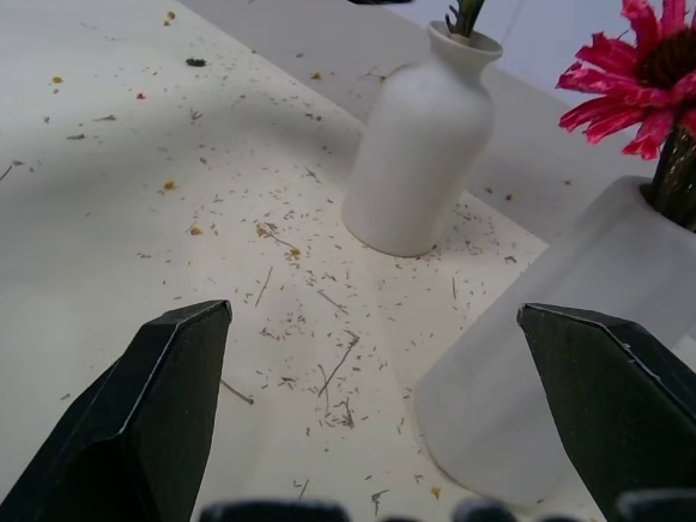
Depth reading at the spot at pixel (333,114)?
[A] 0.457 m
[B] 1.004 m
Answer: A
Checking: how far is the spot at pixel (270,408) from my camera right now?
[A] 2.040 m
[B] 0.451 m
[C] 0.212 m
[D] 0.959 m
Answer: C
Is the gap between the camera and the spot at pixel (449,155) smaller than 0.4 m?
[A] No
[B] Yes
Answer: B
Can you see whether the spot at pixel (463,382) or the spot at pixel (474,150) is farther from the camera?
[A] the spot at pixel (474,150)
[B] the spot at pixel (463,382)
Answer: A
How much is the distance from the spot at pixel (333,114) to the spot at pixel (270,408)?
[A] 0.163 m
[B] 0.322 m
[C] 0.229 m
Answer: B
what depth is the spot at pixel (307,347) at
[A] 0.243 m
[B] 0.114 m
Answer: A
